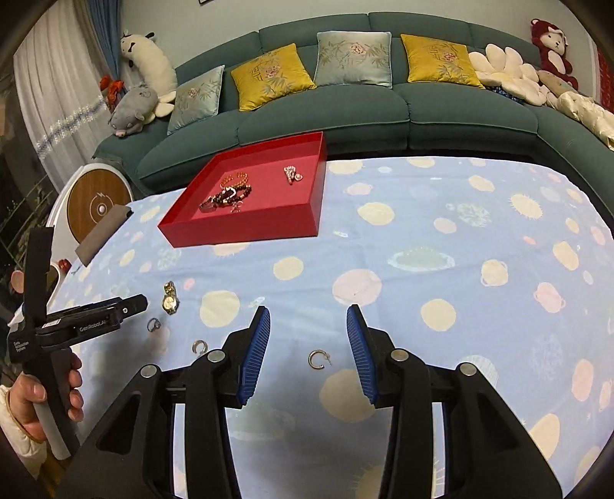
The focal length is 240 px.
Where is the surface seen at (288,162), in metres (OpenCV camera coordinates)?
(-0.039, -0.175, 0.453)

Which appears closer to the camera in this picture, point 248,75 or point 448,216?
point 448,216

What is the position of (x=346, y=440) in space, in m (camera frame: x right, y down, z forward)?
(0.029, 0.142, 0.132)

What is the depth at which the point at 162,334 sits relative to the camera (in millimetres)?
232

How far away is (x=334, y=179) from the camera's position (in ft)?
1.218

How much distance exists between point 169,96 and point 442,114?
1.686 meters

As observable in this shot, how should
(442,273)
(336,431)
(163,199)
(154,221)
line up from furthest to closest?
1. (163,199)
2. (154,221)
3. (442,273)
4. (336,431)

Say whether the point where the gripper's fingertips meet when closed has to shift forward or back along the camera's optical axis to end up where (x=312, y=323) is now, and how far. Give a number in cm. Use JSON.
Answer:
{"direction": "forward", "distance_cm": 8.1}

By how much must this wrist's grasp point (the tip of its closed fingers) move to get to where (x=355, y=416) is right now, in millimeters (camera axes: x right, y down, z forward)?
(35, 91, 15)

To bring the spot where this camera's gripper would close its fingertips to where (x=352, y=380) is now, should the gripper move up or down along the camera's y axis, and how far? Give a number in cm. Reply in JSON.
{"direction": "down", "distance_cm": 6.9}

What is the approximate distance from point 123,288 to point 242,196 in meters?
0.265

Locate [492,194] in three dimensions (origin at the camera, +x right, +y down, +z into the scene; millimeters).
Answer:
(284, -84, 273)

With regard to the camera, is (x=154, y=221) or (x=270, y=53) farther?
(x=270, y=53)

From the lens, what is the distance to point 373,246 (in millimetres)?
258

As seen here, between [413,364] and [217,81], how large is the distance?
158.2cm

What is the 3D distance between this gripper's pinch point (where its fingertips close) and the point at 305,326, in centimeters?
8.7

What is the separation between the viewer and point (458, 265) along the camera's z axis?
0.698 ft

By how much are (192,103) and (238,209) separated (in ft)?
4.072

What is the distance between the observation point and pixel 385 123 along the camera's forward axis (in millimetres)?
769

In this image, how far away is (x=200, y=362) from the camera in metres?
0.071

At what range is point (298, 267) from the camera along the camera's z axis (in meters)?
0.261

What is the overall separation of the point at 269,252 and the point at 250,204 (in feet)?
0.421

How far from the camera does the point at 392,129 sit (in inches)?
30.97

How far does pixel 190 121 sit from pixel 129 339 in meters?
1.368

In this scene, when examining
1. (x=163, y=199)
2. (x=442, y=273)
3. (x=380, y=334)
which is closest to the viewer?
(x=380, y=334)

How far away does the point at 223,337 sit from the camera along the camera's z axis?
0.710 feet

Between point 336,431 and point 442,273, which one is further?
point 442,273
